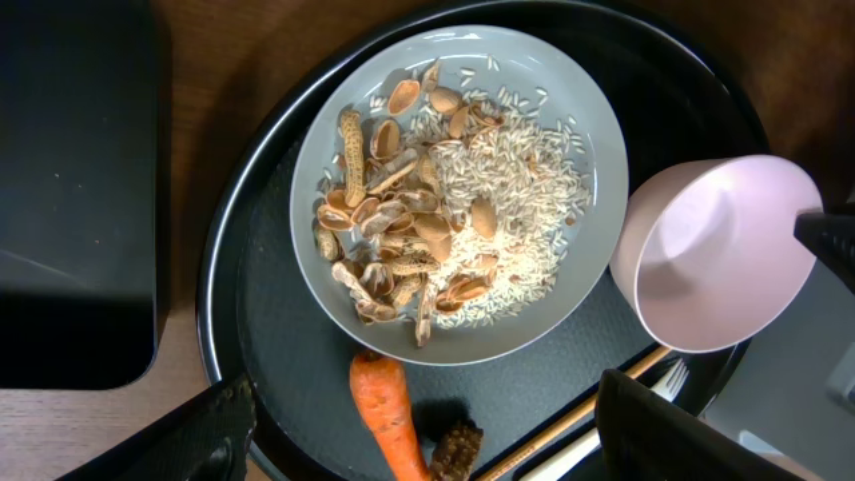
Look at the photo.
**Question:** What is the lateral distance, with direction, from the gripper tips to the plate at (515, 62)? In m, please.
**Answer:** Around 0.04 metres to the right.

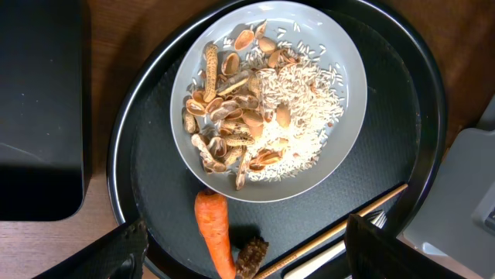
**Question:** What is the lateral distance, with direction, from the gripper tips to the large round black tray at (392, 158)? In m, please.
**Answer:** Around 0.18 metres to the right.

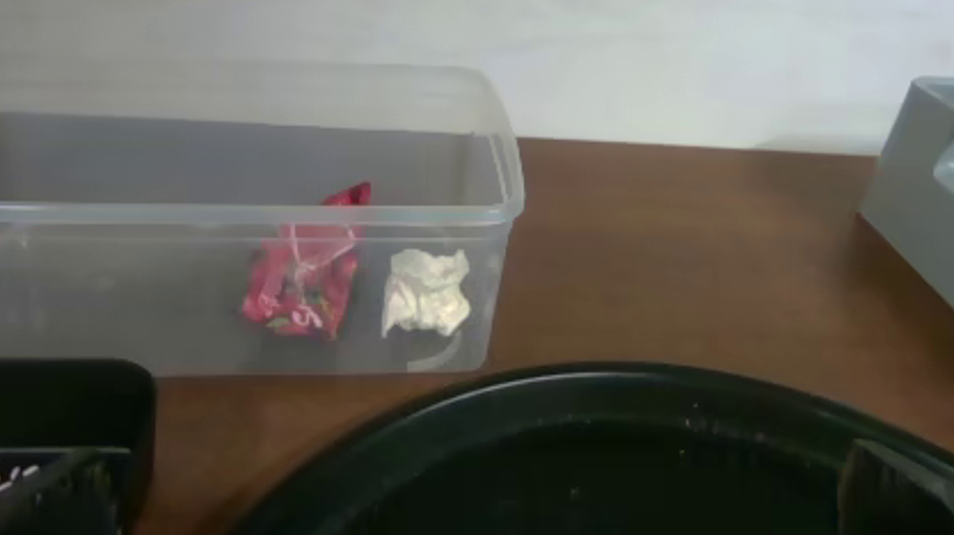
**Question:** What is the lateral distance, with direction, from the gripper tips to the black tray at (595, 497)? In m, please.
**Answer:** Around 0.05 metres to the right.

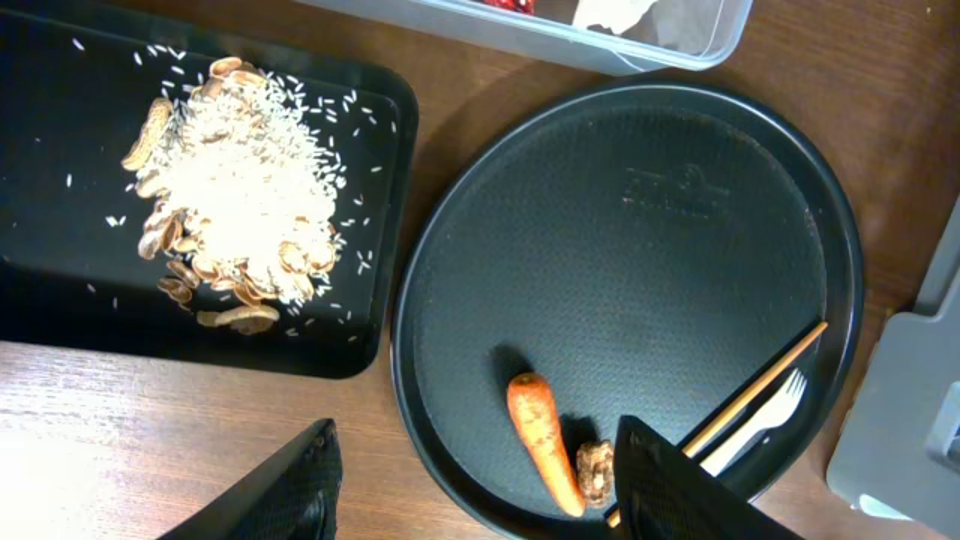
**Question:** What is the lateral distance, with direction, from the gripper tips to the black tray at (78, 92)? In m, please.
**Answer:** Around 0.23 metres to the left.

